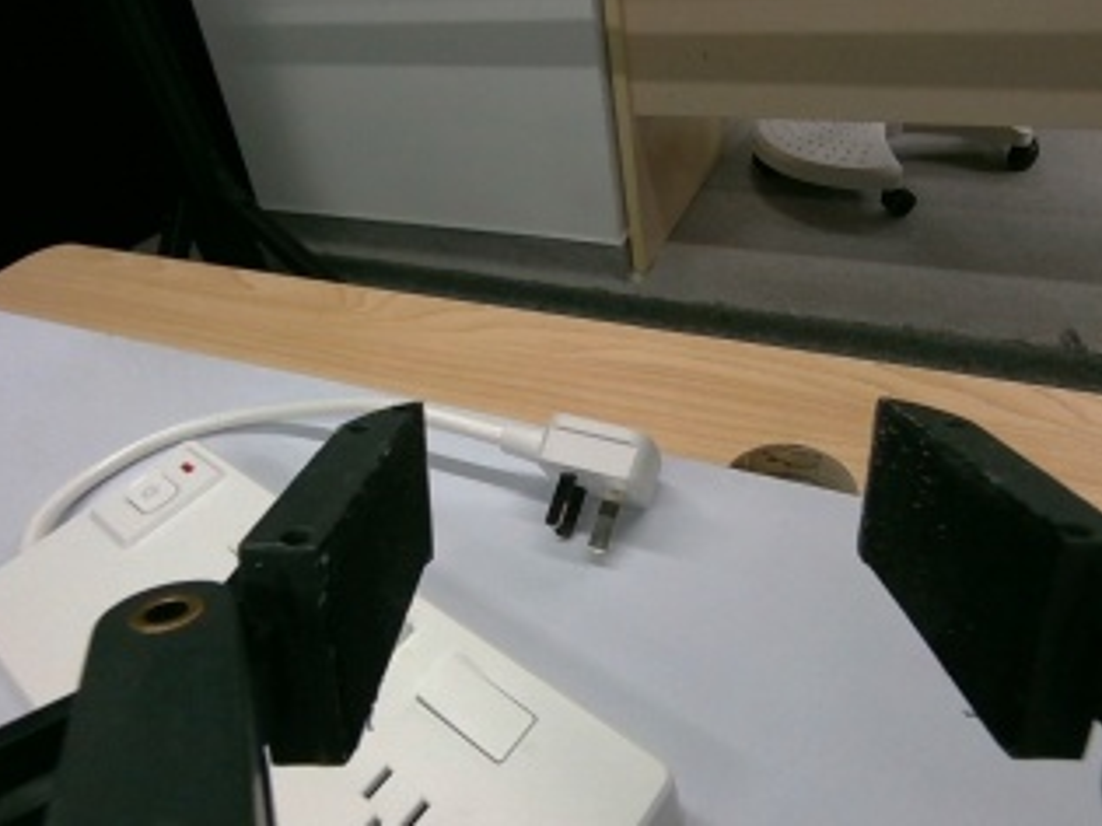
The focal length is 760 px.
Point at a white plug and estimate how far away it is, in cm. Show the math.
Position in the image: (603, 456)
Endpoints: (552, 494), (645, 438)
Apparent size = sqrt((645 - 552)^2 + (494 - 438)^2) = 109 px
Real size ≈ 3.6 cm
Distance from the camera = focal length * real size / apparent size = 760 * 3.6 / 109 = 25.1 cm
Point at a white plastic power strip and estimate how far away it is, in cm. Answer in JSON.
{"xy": [484, 750], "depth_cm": 17.7}
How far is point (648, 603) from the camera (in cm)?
23.2
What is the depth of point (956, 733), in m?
0.191
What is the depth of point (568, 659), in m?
0.221
